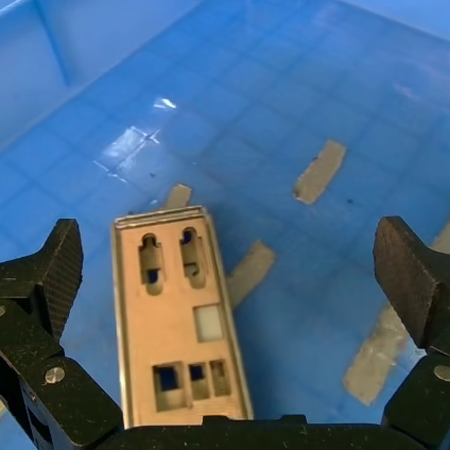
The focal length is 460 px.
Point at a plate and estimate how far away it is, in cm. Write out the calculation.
Location: (179, 332)
Edge pixels: (116, 321), (230, 309)
Apparent size = √((230 - 116)² + (321 - 309)²) = 115 px
Physical size ≈ 4.9 cm
Depth = focal length · physical size / apparent size = 460 · 4.9 / 115 = 19.6 cm
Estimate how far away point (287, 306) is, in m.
0.214
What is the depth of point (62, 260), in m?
0.133
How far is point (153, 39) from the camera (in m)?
0.344
